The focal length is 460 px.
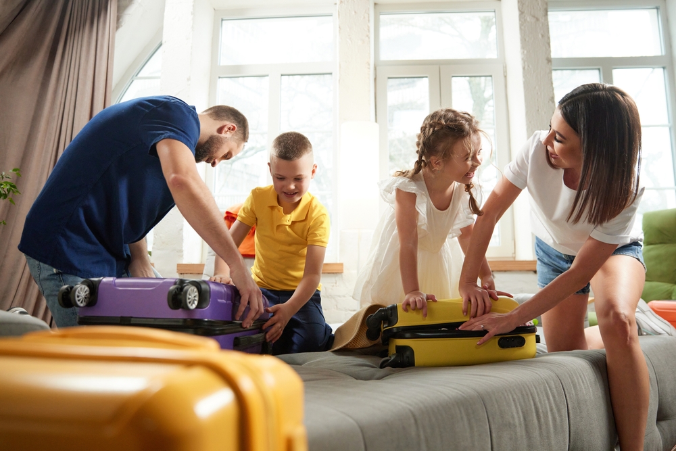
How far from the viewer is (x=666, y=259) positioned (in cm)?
240

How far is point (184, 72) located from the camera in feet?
9.87

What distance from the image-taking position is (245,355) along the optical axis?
29 cm

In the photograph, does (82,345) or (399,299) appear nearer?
(82,345)

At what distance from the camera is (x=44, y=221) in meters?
1.09

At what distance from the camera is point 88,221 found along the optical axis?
45.3 inches

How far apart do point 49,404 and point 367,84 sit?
9.49 feet

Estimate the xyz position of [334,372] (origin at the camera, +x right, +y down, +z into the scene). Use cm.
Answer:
(-1, 30, 92)

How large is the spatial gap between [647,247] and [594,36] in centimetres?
170

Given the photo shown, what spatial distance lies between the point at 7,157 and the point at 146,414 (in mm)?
3272

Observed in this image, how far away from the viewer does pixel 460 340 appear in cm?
96

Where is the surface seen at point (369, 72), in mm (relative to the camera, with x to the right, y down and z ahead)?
(202, -984, 2947)

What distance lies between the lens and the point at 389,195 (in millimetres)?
1538

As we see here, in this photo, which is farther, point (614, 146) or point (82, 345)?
point (614, 146)

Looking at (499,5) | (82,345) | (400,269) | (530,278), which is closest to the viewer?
(82,345)

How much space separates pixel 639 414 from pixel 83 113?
3159 millimetres

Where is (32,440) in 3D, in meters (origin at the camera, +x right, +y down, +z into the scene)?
(-0.16, 0.11, 0.24)

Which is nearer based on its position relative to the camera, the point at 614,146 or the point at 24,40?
the point at 614,146

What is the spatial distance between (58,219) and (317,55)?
2630mm

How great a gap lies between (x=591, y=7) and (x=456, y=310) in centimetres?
331

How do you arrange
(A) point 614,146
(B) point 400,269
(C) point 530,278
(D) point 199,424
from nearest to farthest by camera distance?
(D) point 199,424
(A) point 614,146
(B) point 400,269
(C) point 530,278

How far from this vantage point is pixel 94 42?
3012mm

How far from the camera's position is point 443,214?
1497 millimetres
